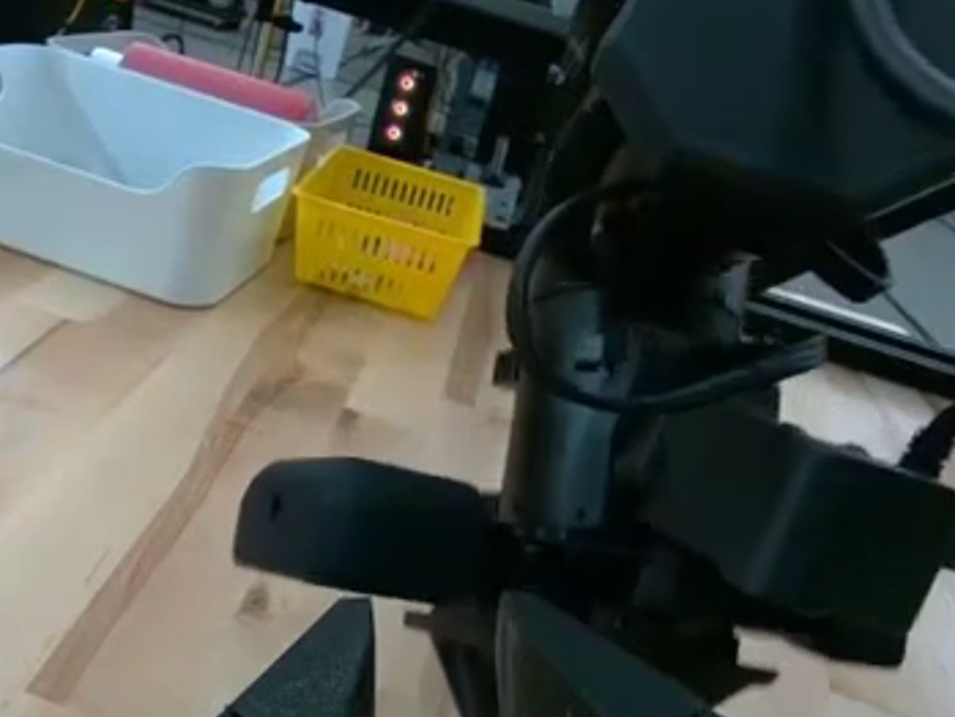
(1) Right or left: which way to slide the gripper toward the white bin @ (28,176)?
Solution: left
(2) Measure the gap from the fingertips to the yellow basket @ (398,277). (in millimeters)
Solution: 447 mm
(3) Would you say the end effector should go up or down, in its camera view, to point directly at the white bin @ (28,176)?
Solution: up
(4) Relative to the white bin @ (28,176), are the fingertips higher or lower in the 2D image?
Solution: lower
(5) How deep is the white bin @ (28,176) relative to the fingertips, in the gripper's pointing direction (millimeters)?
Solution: 390 mm
